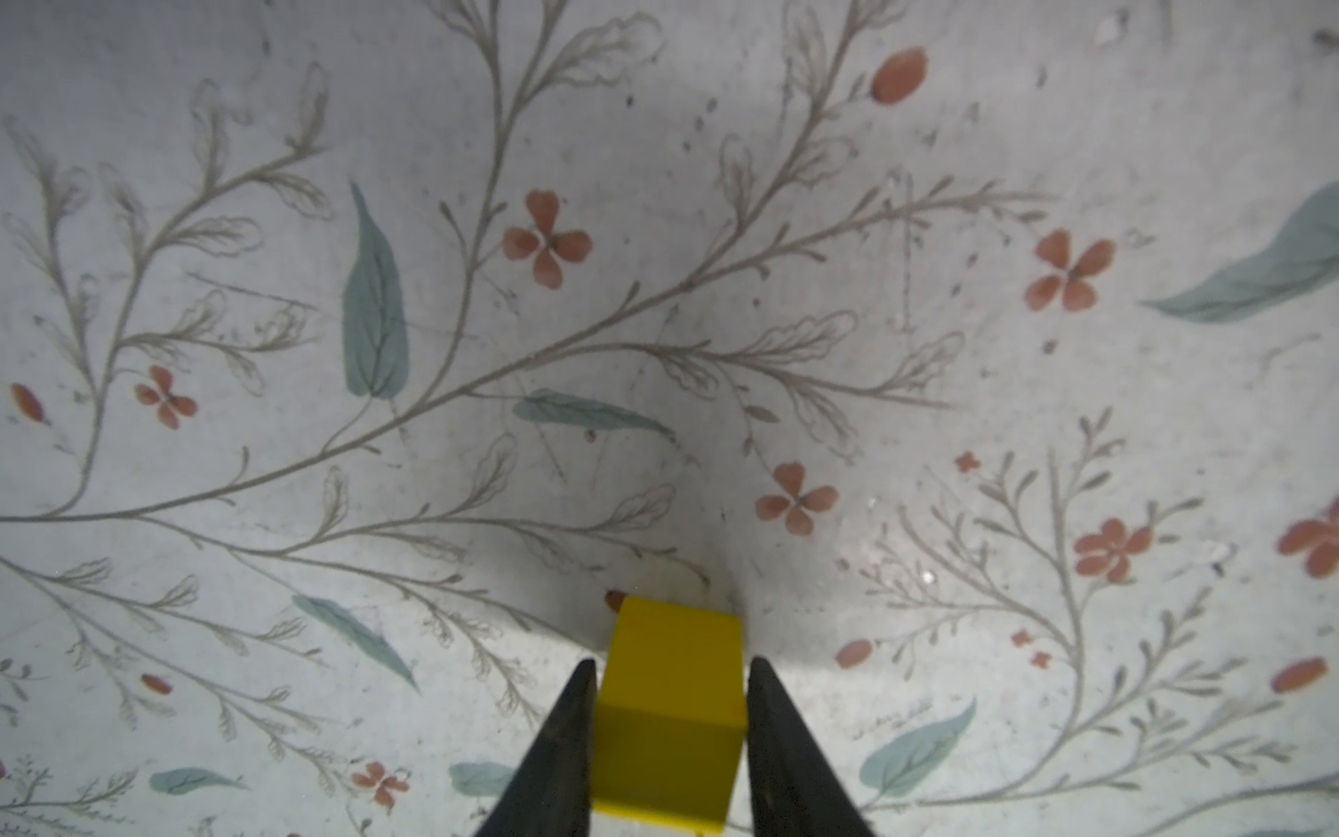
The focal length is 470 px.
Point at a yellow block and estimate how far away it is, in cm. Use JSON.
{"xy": [671, 716], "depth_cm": 7.9}
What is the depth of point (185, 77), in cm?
7.7
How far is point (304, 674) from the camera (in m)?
0.117
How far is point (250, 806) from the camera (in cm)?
13.5
